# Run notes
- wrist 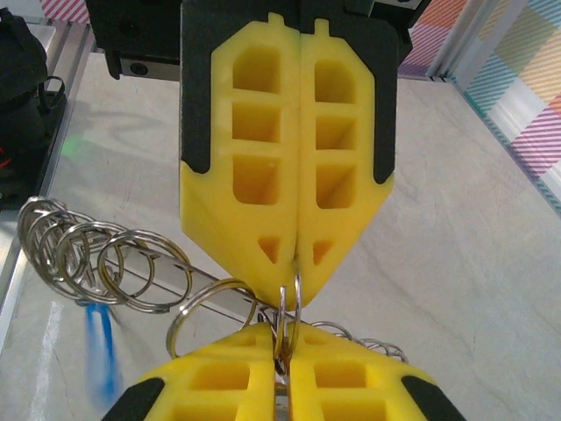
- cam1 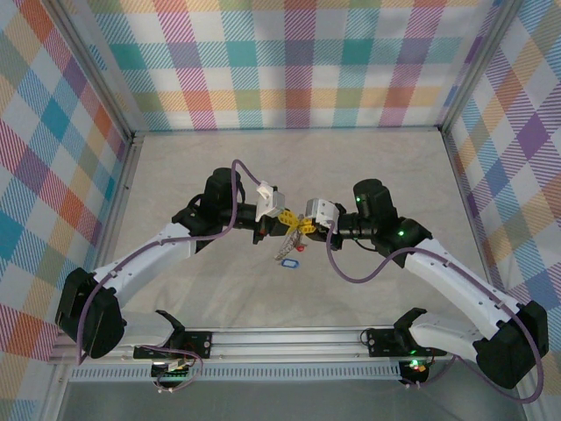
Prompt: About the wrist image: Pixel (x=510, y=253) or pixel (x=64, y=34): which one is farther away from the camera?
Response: pixel (x=64, y=34)

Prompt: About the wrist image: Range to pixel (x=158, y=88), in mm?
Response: 530

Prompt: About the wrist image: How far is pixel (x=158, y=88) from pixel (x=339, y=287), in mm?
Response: 402

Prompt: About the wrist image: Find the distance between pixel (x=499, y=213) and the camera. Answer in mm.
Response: 503

